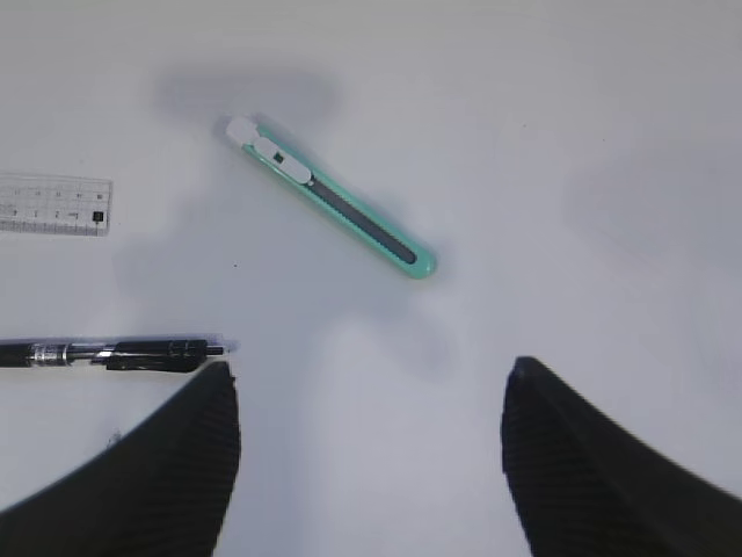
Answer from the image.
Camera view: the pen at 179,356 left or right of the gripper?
Left.
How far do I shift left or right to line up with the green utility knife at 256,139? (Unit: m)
0.05 meters left.
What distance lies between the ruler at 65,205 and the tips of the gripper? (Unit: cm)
About 24 centimeters.
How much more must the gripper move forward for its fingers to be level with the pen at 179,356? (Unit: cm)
About 14 centimeters.
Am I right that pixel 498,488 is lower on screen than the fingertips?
Yes.
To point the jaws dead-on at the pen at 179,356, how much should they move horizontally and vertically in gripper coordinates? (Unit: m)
0.09 meters left, 0.09 meters down.
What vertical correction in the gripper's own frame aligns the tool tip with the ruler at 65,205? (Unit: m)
0.03 meters down.
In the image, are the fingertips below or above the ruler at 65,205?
Below.
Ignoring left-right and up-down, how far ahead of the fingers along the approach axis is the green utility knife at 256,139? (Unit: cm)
About 19 centimeters.
